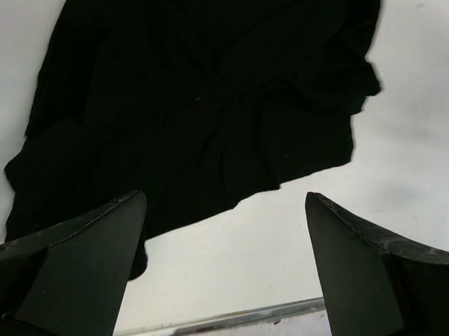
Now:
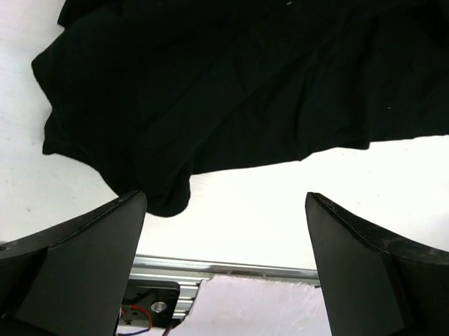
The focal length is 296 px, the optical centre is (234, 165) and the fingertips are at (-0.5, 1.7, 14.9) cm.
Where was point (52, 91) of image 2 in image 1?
[23, 187]
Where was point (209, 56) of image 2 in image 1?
[147, 142]
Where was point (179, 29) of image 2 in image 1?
[125, 127]
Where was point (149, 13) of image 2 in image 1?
[103, 119]
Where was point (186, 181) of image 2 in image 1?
[142, 246]
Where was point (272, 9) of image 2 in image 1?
[186, 105]
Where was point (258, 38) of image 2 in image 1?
[181, 123]
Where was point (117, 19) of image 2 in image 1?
[77, 125]
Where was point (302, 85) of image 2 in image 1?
[220, 150]
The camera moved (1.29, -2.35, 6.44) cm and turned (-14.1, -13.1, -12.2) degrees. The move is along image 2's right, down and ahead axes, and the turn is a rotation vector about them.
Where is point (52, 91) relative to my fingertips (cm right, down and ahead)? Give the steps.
Same point in image 1: (23, 187)
Lens distortion: small
Corrected for the turn = (23, 187) rotated by (14.1, 13.1, 12.2) degrees = (115, 81)
Parallax in x = 115 − 52 = 63 px
Pixels from centre = 115 − 234 = -119 px
Depth = (focal length × move right − pixels from centre × move ahead) / parallax = (296 × 1.29 − (-119) × 6.44) / 63 = (381.84 − (-766.36)) / 63 = 1148.2 / 63 = 18.2 cm
Right of the camera = (x − centre x) × depth / focal length = (52 − 234) × 18.2 / 296 = -11.2 cm
Down from the camera = (y − centre y) × depth / focal length = (91 − 165) × 18.2 / 296 = -4.5 cm
From the fingertips = (right, down, depth) − fingertips = (-11.2, -4.5, 18.2) − (-0.5, 1.7, 14.9) = (-10.7, -6.2, 3.3) cm
Is that point where the fingertips would close? no
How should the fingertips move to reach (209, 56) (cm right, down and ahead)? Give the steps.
Same point in image 1: (147, 142)
Lens distortion: small
Corrected for the turn = (147, 142) rotated by (14.1, 13.1, 12.2) degrees = (229, 57)
Parallax in x = 229 − 209 = 20 px
Pixels from centre = 229 − 234 = -5 px
Depth = (focal length × move right − pixels from centre × move ahead) / parallax = (296 × 1.29 − (-5) × 6.44) / 20 = (381.84 − (-32.2)) / 20 = 414.04 / 20 = 20.7 cm
Right of the camera = (x − centre x) × depth / focal length = (209 − 234) × 20.7 / 296 = -1.7 cm
Down from the camera = (y − centre y) × depth / focal length = (56 − 165) × 20.7 / 296 = -7.6 cm
From the fingertips = (right, down, depth) − fingertips = (-1.7, -7.6, 20.7) − (-0.5, 1.7, 14.9) = (-1.2, -9.3, 5.8) cm
Is that point where the fingertips would close? no
